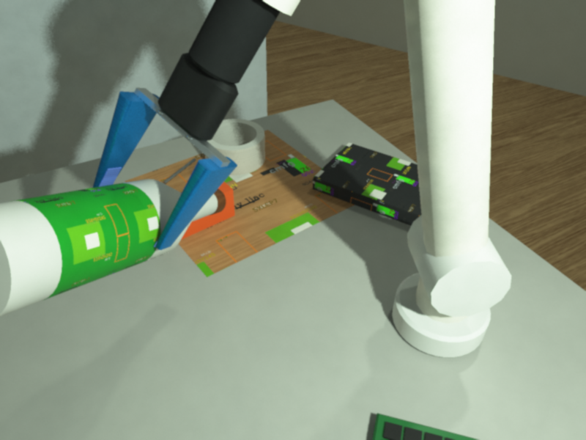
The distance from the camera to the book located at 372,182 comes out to 799 millimeters.
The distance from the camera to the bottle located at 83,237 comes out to 382 millimeters.
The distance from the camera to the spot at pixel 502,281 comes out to 517 millimeters.
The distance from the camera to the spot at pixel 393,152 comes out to 909 millimeters.
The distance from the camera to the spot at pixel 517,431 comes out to 515 millimeters.
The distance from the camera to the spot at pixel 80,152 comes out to 1206 millimeters.
